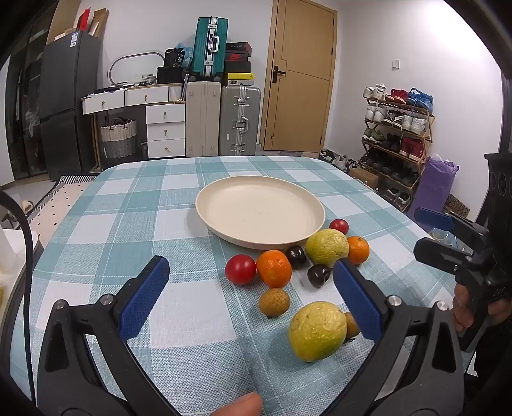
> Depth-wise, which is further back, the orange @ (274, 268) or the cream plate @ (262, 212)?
The more distant is the cream plate.
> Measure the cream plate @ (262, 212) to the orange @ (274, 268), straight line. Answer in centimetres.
~14.6 centimetres
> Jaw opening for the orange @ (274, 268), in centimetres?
About 3.0 centimetres across.
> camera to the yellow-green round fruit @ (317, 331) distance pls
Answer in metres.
It's about 0.110 metres away.
